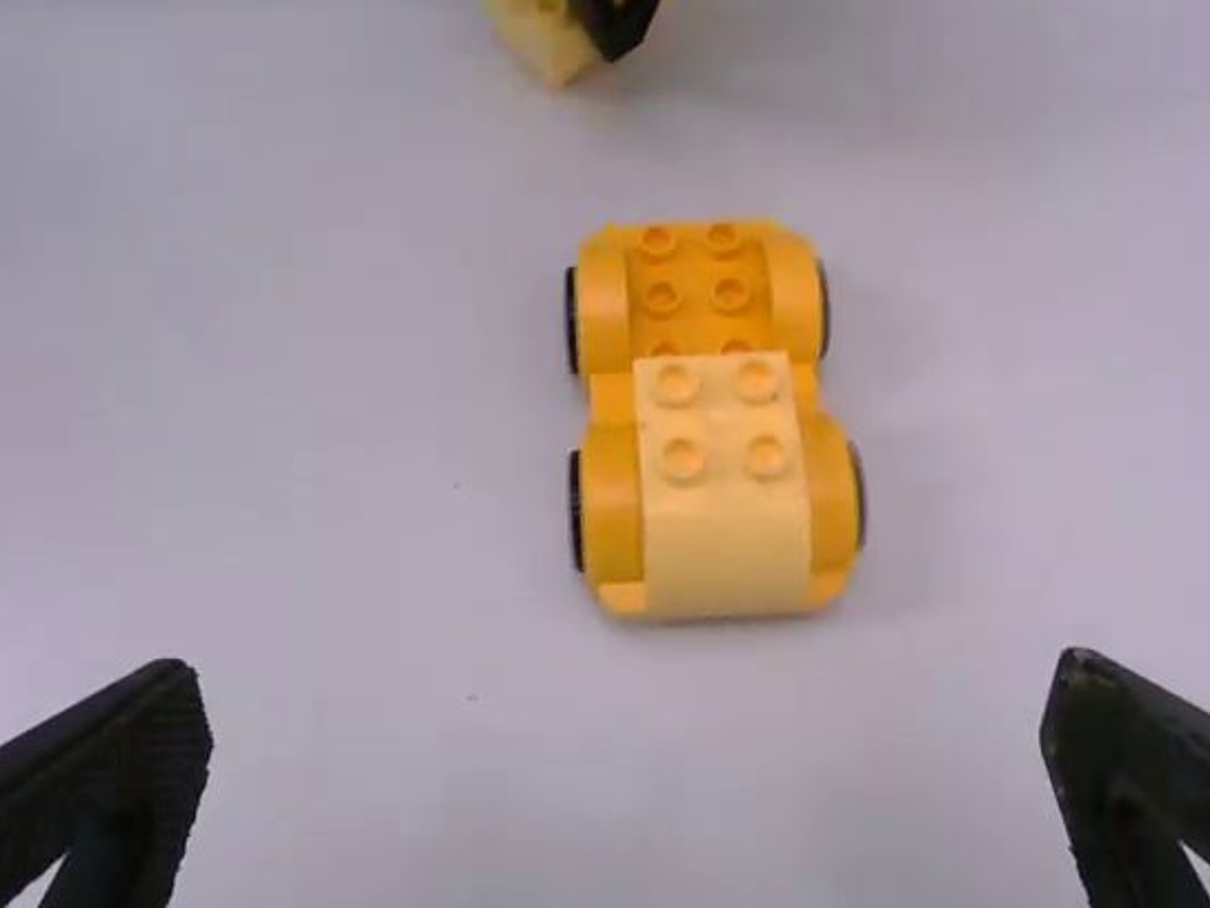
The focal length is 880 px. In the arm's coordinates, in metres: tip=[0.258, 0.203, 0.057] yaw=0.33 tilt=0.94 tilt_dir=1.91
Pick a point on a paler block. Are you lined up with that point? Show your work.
Paler block: at (723, 510)
Spot straight below the gripper: (628, 772)
Gap right in the picture: about 0.019 m
Gap up in the picture: about 0.042 m
Picture right, in the arm's axes = (cos(yaw), sin(yaw)) = (cos(0.33), sin(0.33)) = (0.946, 0.324)
Picture up, in the arm's axes = (-sin(yaw), cos(yaw)) = (-0.324, 0.946)
Move = gap right * picture right + gap up * picture up = 0.019 * (0.946, 0.324) + 0.042 * (-0.324, 0.946) = (0.004, 0.046) m
Goal = tip + move = (0.258, 0.203) + (0.004, 0.046) = (0.262, 0.249) m
Distance to move = sqrt(0.004^2 + 0.046^2) = 0.046 m
Lined up (within 0.02 m)? 0.046 >= 0.02, so no
